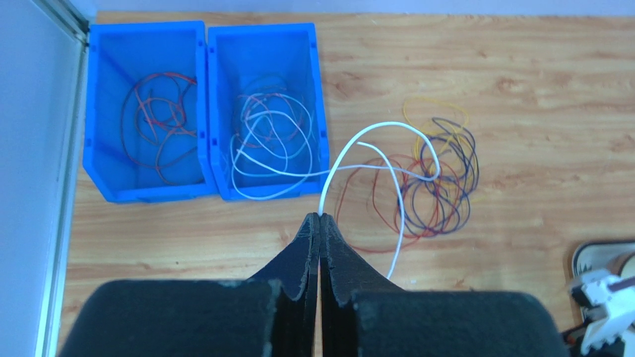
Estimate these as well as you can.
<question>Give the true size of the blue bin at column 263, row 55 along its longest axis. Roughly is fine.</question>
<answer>247 millimeters</answer>
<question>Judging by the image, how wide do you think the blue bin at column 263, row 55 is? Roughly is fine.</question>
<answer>151 millimeters</answer>
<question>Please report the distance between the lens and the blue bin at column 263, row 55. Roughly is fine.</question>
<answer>506 millimeters</answer>
